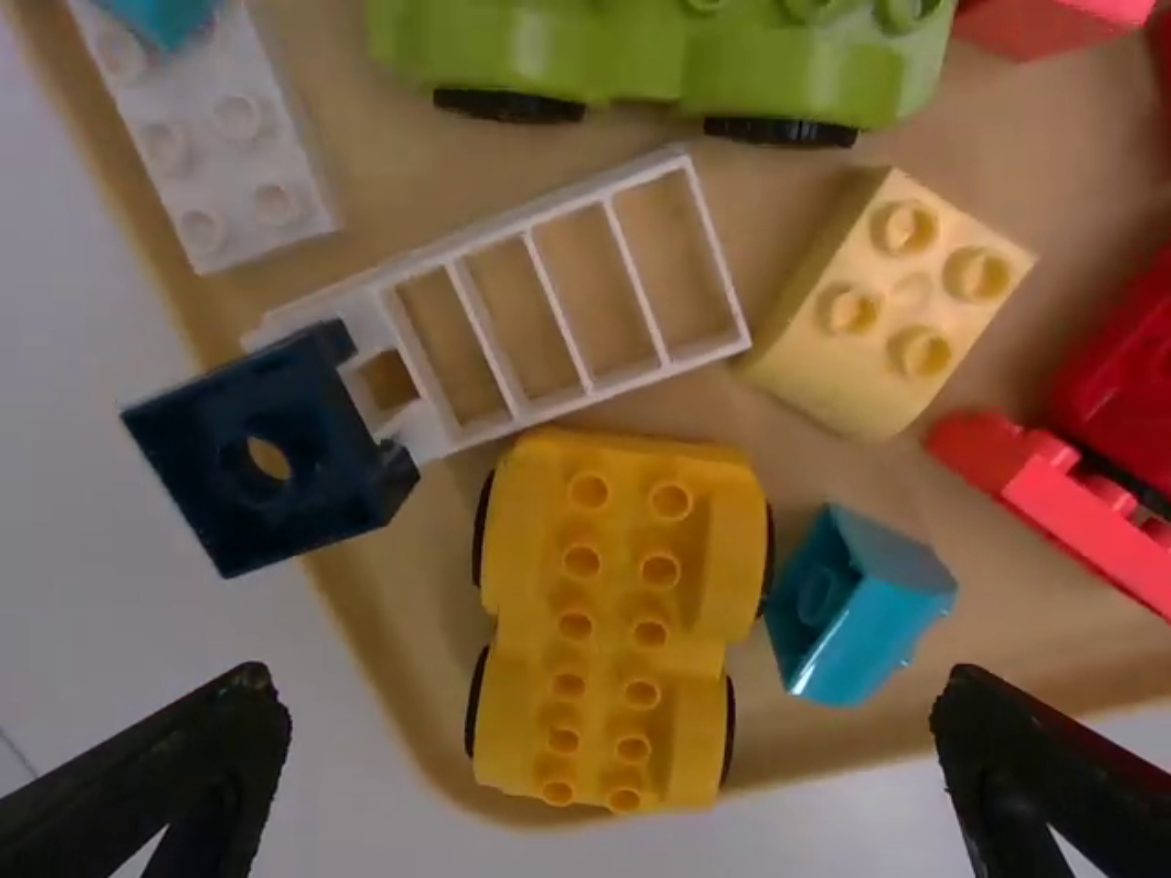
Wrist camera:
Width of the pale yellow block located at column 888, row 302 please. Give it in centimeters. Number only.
3.5
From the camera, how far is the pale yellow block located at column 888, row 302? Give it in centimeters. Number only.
13.0
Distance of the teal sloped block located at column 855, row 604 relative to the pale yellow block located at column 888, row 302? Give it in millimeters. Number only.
61
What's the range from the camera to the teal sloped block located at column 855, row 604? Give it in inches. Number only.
5.8
